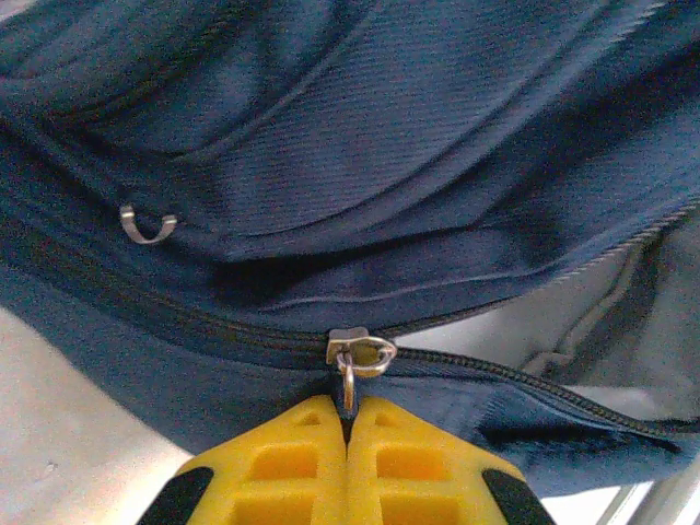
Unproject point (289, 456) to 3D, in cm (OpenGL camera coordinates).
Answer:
(-0.9, -3.2, -7.2)

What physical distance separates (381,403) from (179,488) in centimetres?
4.2

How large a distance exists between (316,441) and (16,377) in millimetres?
143

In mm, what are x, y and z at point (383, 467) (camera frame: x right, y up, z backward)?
(7, -33, -71)

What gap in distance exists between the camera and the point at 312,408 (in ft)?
0.28

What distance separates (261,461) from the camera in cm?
7.0

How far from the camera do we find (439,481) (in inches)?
2.39

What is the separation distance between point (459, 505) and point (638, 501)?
0.23 m

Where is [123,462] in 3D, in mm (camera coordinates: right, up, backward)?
(-82, -73, -159)

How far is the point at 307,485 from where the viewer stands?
0.06m

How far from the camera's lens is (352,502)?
5.7 centimetres

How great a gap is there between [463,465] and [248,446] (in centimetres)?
3.4

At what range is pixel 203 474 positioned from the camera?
0.204ft

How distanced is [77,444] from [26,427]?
0.02 m

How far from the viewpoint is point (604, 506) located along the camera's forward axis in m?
0.21

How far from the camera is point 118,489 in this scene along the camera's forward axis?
0.514 ft

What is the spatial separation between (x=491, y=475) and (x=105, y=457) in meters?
0.15

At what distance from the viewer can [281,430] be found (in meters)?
0.08

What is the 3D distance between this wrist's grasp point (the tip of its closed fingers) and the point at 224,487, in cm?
3.9

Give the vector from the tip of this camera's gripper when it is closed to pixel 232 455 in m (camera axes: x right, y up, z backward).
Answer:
(-0.018, 0.004, 0.026)
